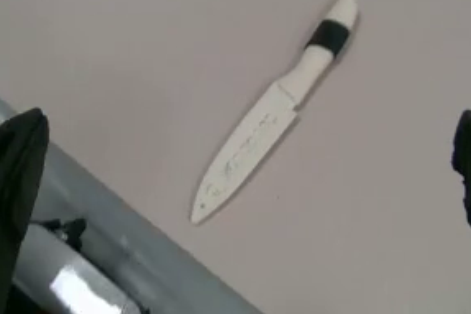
How much length does the knife have, in centimetres?
17.7
What's the minimum gripper opening that fits around the knife, in centimetres?
2.5
Tell me the distance from the viewpoint to the knife. Measure in centimetres.
33.3
